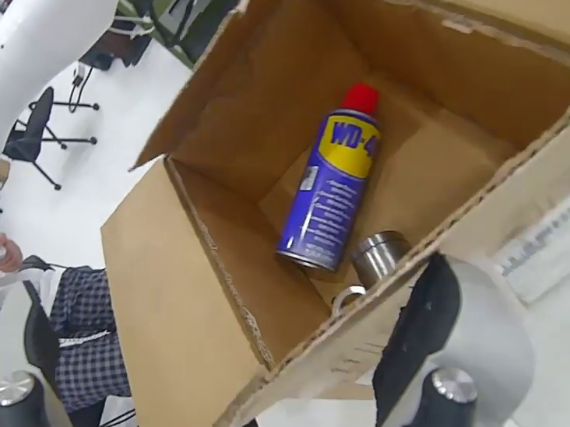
Operator: Is a small leftward camera yaw a good way to centre the box located at (516, 15)?
Robot: no
Operator: If the robot kept only the left half of the image, would the part of the box located at (516, 15) still be visible?
Robot: no
